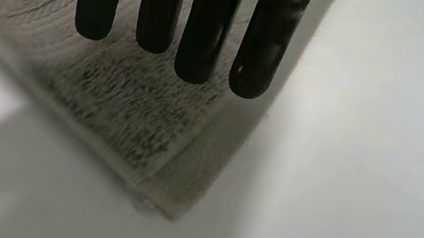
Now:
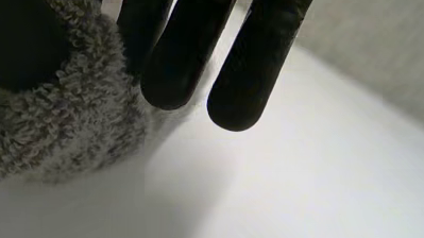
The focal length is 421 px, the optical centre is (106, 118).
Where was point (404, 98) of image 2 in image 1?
out of view
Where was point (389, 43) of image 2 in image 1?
out of view
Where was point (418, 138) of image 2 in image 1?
out of view
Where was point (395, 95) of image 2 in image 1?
out of view
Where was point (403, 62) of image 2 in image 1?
out of view
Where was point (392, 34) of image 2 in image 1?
out of view
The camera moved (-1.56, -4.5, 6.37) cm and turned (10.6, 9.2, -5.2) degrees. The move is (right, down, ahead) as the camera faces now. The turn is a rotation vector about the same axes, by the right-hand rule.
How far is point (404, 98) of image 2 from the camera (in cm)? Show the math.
In image 1: out of view, so can't triangulate
Depth by eye ≈ 56.2 cm
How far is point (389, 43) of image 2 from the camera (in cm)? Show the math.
In image 1: out of view, so can't triangulate
Depth by eye ≈ 55.5 cm
